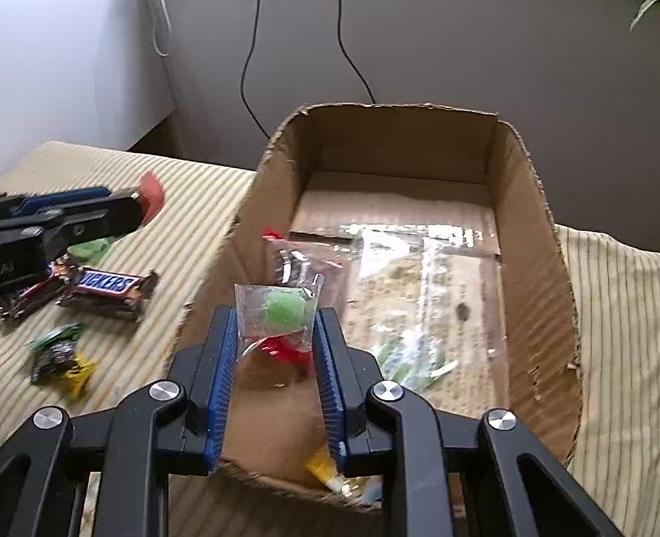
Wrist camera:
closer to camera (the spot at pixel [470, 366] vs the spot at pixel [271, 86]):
The spot at pixel [470, 366]
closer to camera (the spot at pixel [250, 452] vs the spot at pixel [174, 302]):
The spot at pixel [250, 452]
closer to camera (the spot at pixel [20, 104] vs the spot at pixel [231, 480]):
The spot at pixel [231, 480]
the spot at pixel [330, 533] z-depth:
0.153 m
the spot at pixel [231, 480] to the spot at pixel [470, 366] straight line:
0.127 m
